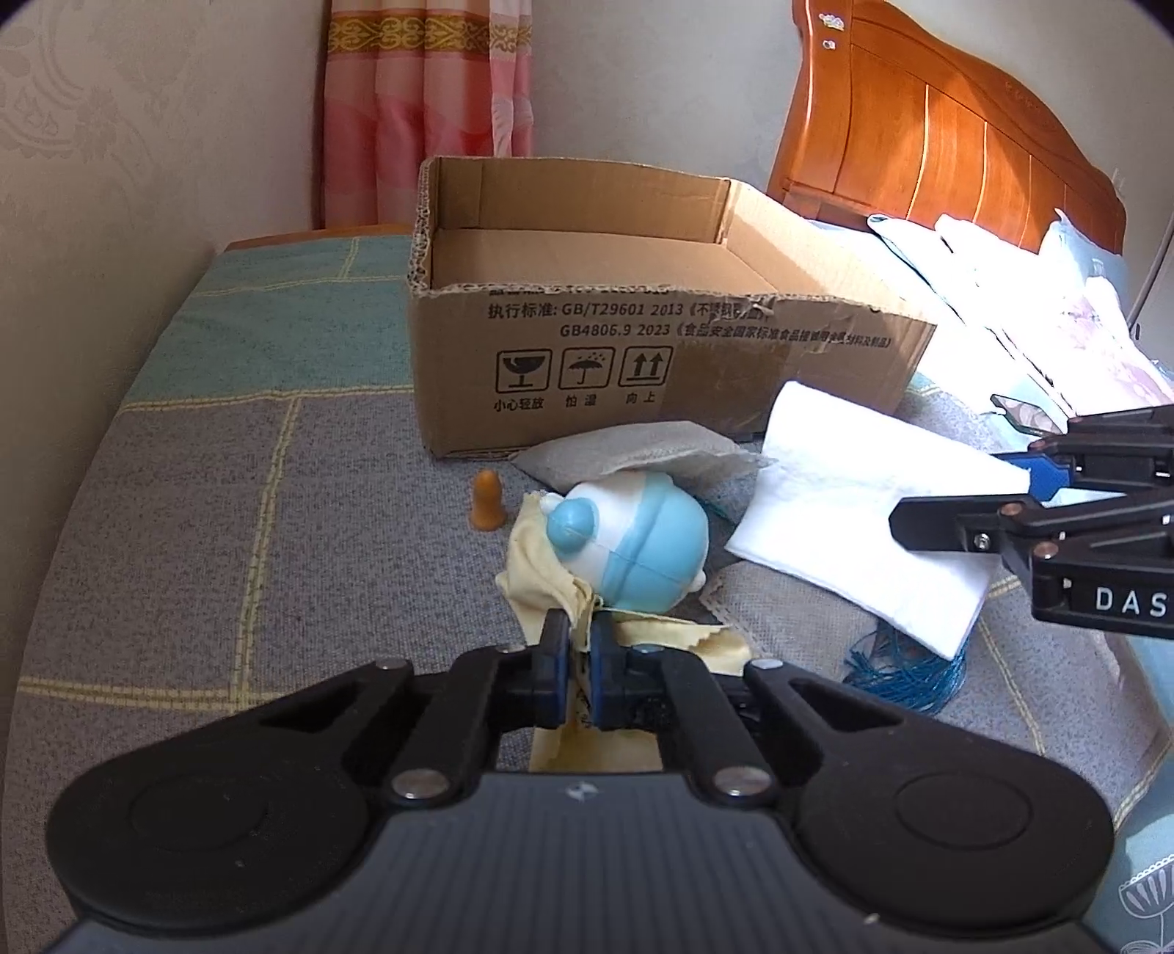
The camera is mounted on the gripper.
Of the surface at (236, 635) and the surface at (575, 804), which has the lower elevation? the surface at (236, 635)
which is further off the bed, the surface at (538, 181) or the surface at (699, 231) the surface at (538, 181)
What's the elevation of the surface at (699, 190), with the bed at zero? around 54mm
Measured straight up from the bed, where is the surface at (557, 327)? around 63mm
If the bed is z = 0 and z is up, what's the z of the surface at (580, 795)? around 96mm
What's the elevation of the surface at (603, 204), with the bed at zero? around 32mm
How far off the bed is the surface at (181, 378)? around 0mm
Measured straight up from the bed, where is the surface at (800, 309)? around 75mm
